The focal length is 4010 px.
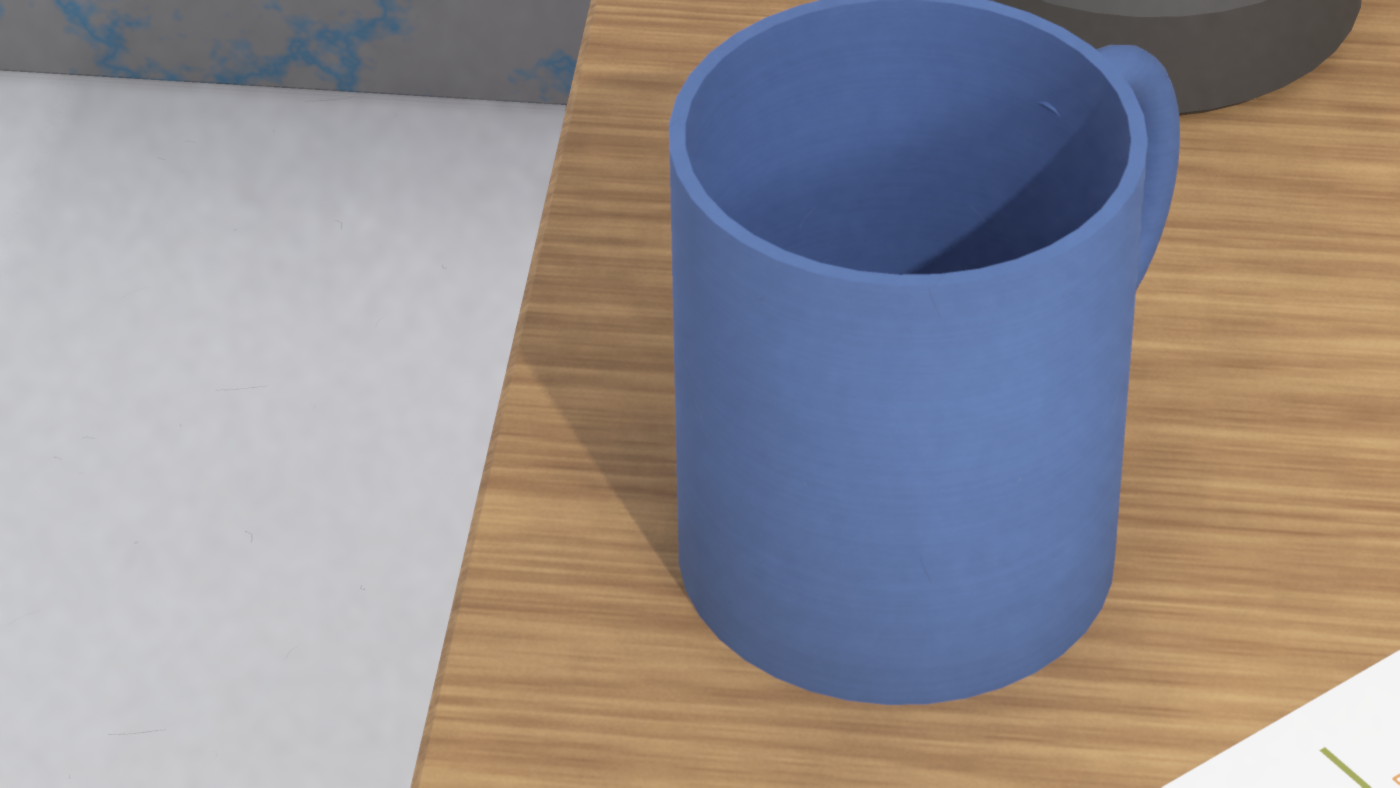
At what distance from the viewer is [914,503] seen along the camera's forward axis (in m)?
0.735

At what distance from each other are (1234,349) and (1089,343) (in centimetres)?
12.5

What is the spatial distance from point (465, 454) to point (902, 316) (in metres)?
1.189

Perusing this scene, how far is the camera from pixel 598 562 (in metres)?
0.801

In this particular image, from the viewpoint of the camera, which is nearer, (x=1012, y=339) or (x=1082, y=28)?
(x=1012, y=339)

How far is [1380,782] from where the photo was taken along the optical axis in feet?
2.473

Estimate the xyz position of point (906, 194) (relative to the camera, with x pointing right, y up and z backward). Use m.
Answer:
(0.041, 0.040, -0.795)

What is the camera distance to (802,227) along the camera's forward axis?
0.795m

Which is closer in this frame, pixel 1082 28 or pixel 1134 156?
pixel 1134 156

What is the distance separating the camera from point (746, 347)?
2.381 ft

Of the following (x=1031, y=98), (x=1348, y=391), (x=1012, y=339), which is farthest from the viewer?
(x=1348, y=391)

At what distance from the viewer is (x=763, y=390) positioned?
729 mm

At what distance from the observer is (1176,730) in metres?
0.765

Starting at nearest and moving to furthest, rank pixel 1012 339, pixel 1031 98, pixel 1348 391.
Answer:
pixel 1012 339, pixel 1031 98, pixel 1348 391

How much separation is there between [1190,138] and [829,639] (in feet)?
0.634

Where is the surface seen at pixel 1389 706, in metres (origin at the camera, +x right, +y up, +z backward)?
(0.132, -0.060, -0.768)

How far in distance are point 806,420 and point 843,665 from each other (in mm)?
61

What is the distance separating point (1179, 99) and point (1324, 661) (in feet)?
0.556

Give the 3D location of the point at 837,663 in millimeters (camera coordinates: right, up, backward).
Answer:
(26, -51, -766)

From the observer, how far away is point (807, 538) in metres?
0.747

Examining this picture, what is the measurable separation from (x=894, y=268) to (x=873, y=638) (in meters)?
0.087

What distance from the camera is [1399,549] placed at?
80.1cm

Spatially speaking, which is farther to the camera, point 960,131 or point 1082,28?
point 1082,28
